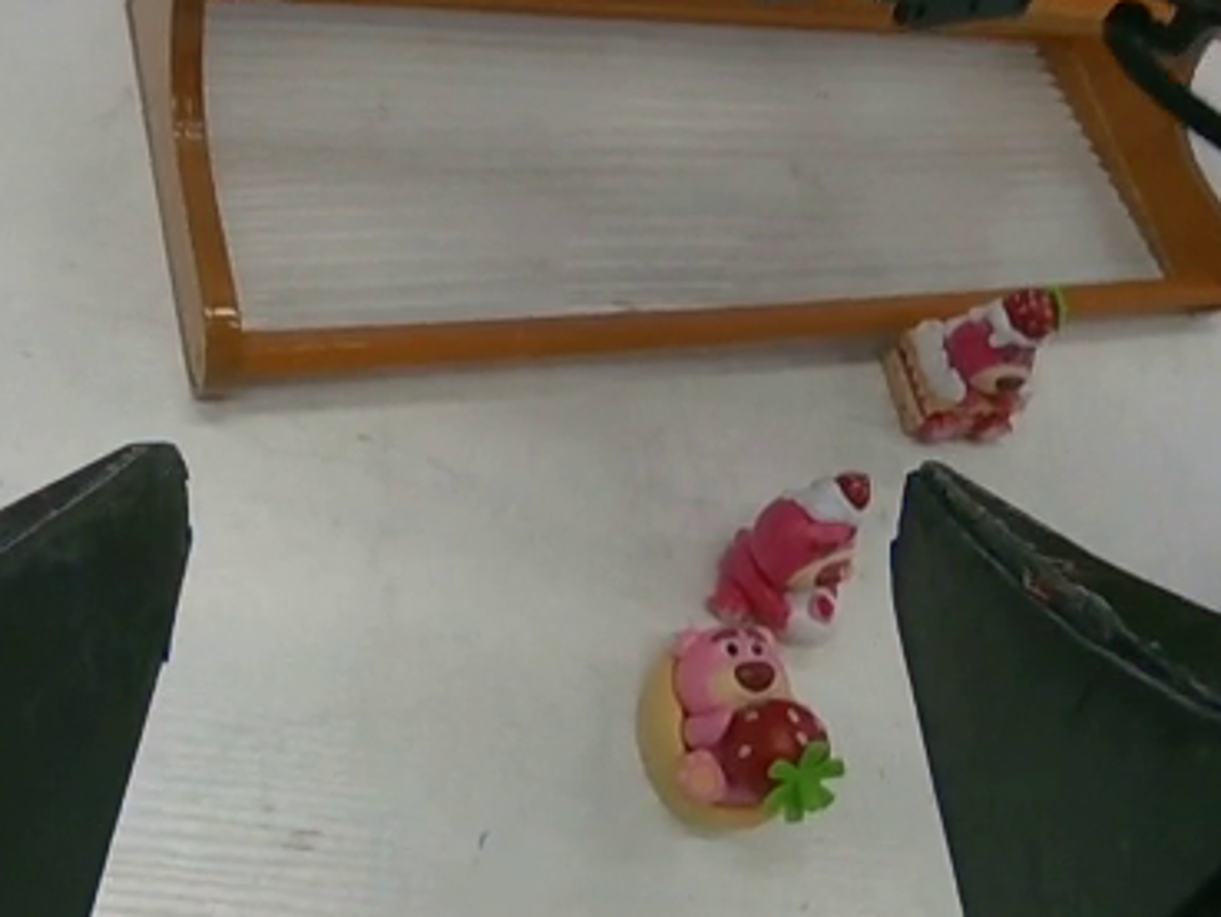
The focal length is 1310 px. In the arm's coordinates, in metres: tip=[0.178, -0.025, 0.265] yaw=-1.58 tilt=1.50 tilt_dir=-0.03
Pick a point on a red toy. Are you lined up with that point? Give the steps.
Red toy: pixel (789, 567)
Spot straight below the gripper: (221, 908)
Offset right in the image: about 0.158 m
Offset up in the image: about 0.110 m
Image right, in the arm's axes = (cos(yaw), sin(yaw)) = (cos(-1.58), sin(-1.58)) = (-0.009, -1.000)
Image up, in the arm's axes = (-sin(yaw), cos(yaw)) = (1.000, -0.009)
Move = offset right * image right + offset up * image up = 0.158 * (-0.009, -1.000) + 0.110 * (1.000, -0.009) = (0.109, -0.159) m
New position = tip + move = (0.178, -0.025) + (0.109, -0.159) = (0.287, -0.184) m
Distance to move = sqrt(0.109^2 + (-0.159)^2) = 0.193 m
Lined up (within 0.02 m)? 0.193 >= 0.02, so no
